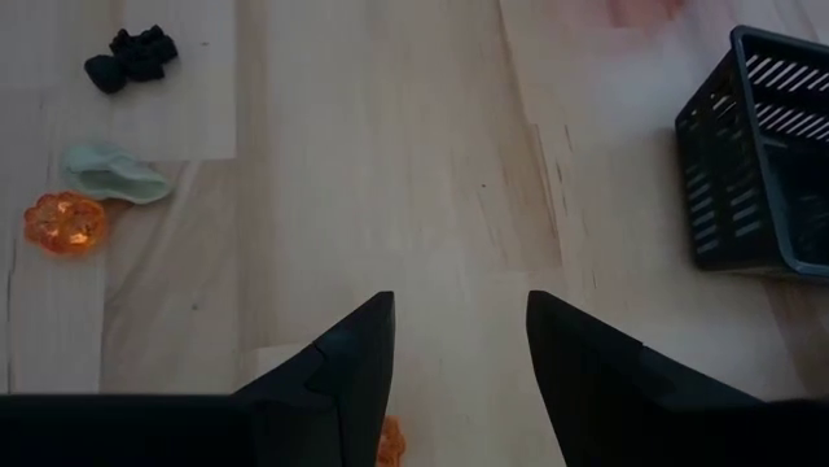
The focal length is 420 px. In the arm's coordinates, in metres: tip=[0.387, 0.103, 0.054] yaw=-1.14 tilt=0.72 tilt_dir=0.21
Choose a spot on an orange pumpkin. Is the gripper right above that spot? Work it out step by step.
Orange pumpkin: at (68, 227)
Spot straight below the gripper: (413, 334)
Gap right in the picture ≈ -0.127 m
Gap up in the picture ≈ 0.032 m
Picture right, in the arm's axes = (cos(yaw), sin(yaw)) = (cos(-1.14), sin(-1.14)) = (0.418, -0.909)
Picture up, in the arm's axes = (-sin(yaw), cos(yaw)) = (0.909, 0.418)
Move = gap right · picture right + gap up · picture up = -0.127 · (0.418, -0.909) + 0.032 · (0.909, 0.418) = (-0.024, 0.129) m
Goal = tip + move = (0.387, 0.103) + (-0.024, 0.129) = (0.363, 0.232) m
Distance to move = √((-0.024)² + 0.129²) = 0.131 m
Lined up (within 0.02 m)? 0.131 ≥ 0.02, so no
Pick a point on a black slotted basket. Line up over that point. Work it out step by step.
Black slotted basket: at (753, 121)
Spot straight below the gripper: (413, 334)
Gap right in the picture ≈ 0.131 m
Gap up in the picture ≈ 0.084 m
Picture right, in the arm's axes = (cos(yaw), sin(yaw)) = (cos(-1.14), sin(-1.14)) = (0.418, -0.909)
Picture up, in the arm's axes = (-sin(yaw), cos(yaw)) = (0.909, 0.418)
Move = gap right · picture right + gap up · picture up = 0.131 · (0.418, -0.909) + 0.084 · (0.909, 0.418) = (0.131, -0.084) m
Goal = tip + move = (0.387, 0.103) + (0.131, -0.084) = (0.518, 0.019) m
Distance to move = √(0.131² + (-0.084)²) = 0.156 m
Lined up before the move (within 0.02 m)? 0.156 ≥ 0.02, so no
